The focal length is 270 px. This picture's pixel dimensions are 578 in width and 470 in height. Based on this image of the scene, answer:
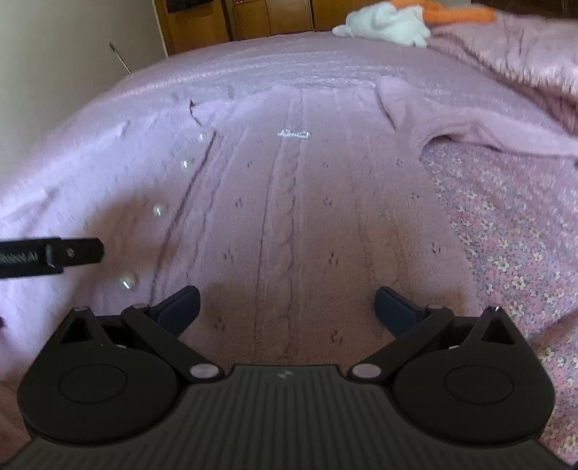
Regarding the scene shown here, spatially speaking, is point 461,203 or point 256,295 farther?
point 461,203

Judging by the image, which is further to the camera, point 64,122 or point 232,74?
point 64,122

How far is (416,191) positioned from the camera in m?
0.190

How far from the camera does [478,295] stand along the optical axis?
129 millimetres

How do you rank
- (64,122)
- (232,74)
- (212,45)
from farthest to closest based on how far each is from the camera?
(212,45)
(64,122)
(232,74)

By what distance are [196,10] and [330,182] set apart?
144.34 inches

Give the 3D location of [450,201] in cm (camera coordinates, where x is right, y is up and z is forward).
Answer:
(12.5, 2.5, 18.5)

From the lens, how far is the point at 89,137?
406 mm

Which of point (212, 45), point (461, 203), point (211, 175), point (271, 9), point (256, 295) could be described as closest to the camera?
point (256, 295)

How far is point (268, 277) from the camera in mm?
153

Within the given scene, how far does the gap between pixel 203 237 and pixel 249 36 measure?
3.132m

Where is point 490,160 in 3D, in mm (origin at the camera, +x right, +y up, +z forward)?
(209, 76, 221)

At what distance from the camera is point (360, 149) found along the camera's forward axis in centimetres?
23.6

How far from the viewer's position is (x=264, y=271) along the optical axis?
0.156 meters

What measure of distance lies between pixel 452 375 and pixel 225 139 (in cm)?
28.9

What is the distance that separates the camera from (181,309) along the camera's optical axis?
0.104 meters

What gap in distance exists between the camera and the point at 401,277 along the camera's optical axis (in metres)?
0.143

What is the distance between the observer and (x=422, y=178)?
0.656 ft

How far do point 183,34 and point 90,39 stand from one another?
1.427 metres

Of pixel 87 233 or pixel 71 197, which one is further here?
pixel 71 197

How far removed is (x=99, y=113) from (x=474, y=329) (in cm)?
80.3

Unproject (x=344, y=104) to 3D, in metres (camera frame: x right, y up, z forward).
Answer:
(0.071, 0.167, 0.318)

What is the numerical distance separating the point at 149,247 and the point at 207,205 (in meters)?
0.054
